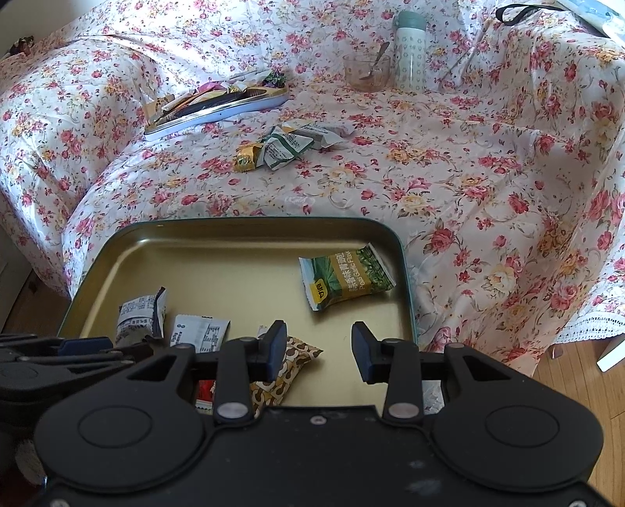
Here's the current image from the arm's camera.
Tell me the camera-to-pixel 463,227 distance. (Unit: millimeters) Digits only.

255

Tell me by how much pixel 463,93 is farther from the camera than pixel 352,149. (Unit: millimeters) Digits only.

126

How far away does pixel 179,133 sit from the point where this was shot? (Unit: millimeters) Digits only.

476

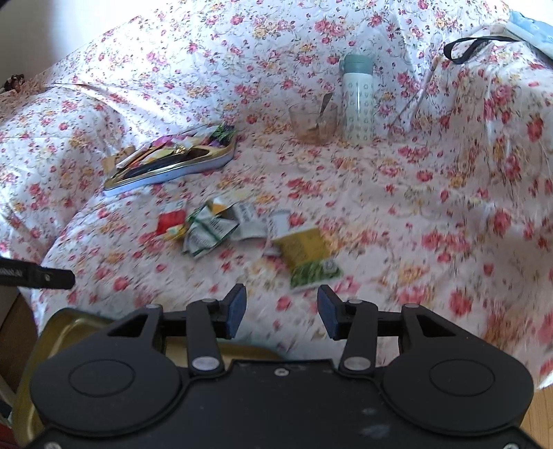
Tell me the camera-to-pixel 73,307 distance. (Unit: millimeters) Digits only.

253

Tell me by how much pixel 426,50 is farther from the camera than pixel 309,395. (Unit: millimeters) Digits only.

307

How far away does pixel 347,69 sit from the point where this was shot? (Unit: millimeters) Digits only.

438

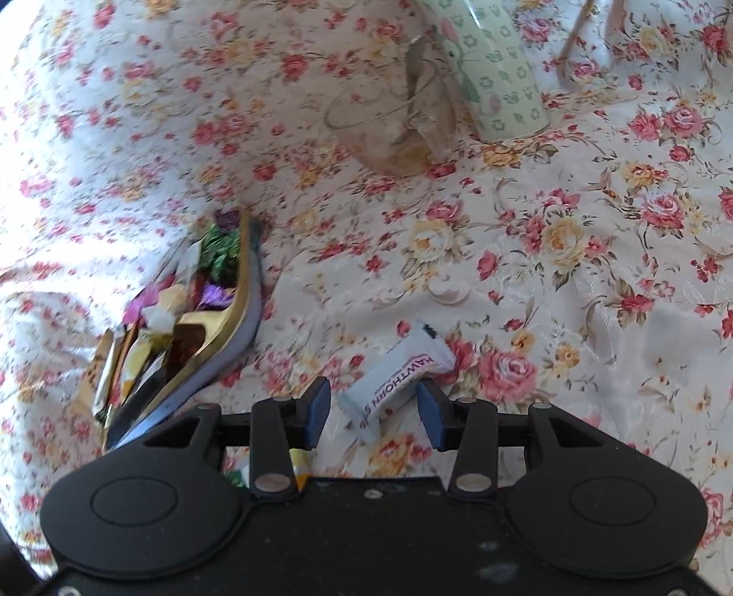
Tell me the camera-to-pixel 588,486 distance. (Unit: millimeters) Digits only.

48

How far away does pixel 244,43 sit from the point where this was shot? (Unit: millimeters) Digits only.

208

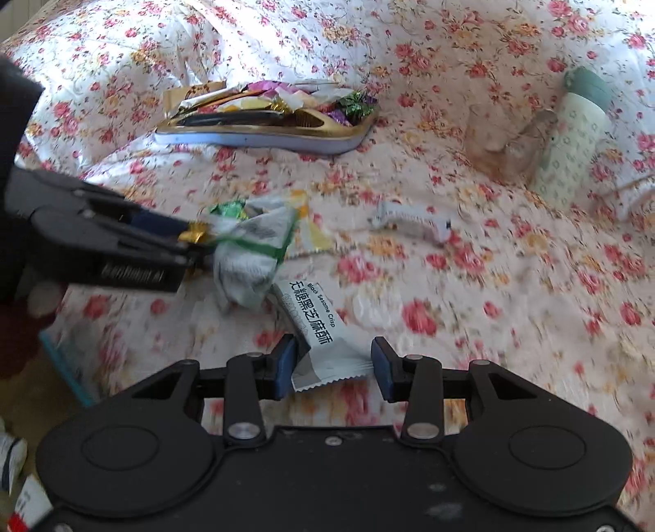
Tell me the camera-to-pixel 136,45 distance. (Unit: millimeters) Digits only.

315

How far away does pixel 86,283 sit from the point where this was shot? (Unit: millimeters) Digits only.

98

